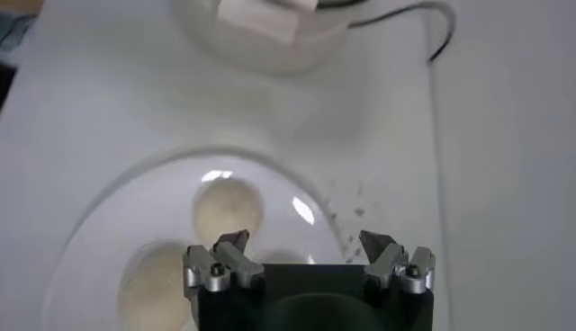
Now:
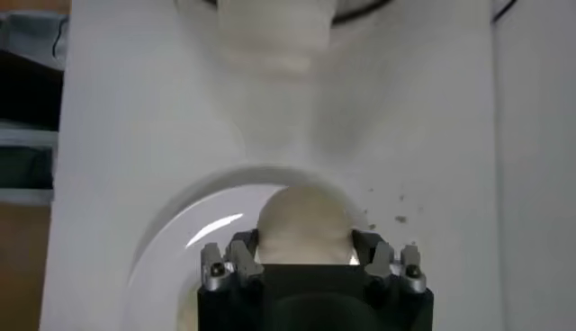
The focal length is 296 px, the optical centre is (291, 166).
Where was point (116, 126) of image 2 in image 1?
[100, 56]
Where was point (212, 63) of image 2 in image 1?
[209, 16]
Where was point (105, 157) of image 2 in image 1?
[82, 85]
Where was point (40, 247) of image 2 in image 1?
out of view
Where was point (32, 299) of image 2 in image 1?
out of view
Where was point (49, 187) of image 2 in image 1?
out of view
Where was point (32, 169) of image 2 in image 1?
out of view
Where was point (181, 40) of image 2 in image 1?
out of view
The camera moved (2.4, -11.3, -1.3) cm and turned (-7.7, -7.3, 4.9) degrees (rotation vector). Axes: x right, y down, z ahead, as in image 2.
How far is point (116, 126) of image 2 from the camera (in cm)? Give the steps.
Match in image 1: (100, 56)
Lens distortion: small
With the camera's turn undone = (100, 56) rotated by (7.7, 7.3, -4.9) degrees = (131, 34)
Shift in y = 34 − 126 = -92 px
Pixels from centre = 34 − 166 = -132 px
Depth = (focal length × move down − pixels from centre × move ahead) ÷ shift = (296 × (-11.3) − (-132) × (-1.3)) ÷ (-92) = (-3344.8 − 171.6) ÷ (-92) = -3516.4 ÷ (-92) = 38.2 cm
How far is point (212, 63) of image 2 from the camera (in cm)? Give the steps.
Match in image 1: (209, 16)
Lens distortion: small
With the camera's turn undone = (209, 16) rotated by (7.7, 7.3, -4.9) degrees = (229, -26)
Shift in y = -26 − 63 = -89 px
Pixels from centre = -26 − 166 = -192 px
Depth = (focal length × move down − pixels from centre × move ahead) ÷ shift = (296 × (-11.3) − (-192) × (-1.3)) ÷ (-89) = (-3344.8 − 249.6) ÷ (-89) = -3594.4 ÷ (-89) = 40.4 cm
